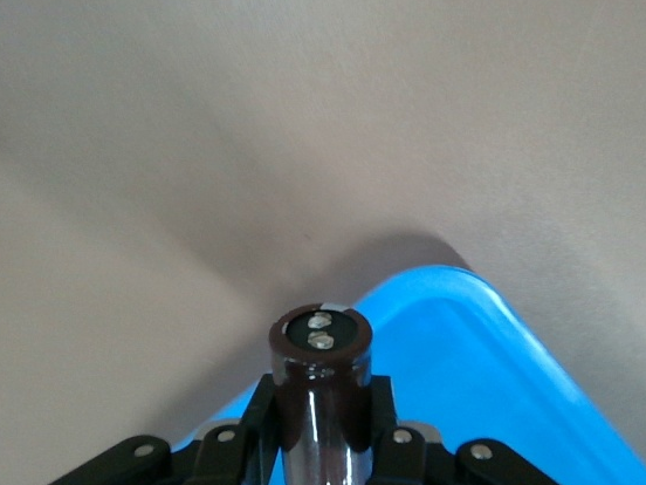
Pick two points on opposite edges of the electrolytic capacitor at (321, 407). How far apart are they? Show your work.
Actual size: about 2.7 cm
Edge pixels: (277, 408), (369, 407)
Apparent size = sqrt((369 - 277)^2 + (408 - 407)^2) = 92 px
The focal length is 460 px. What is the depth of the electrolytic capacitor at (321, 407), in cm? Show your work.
Depth = focal length * actual size / apparent size = 460 * 2.7 / 92 = 13.5 cm
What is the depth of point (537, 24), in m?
0.197
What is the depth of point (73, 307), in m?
0.242
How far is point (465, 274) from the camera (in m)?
0.197
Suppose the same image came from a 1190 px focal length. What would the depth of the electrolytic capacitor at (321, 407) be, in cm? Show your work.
Depth = focal length * actual size / apparent size = 1190 * 2.7 / 92 = 34.9 cm
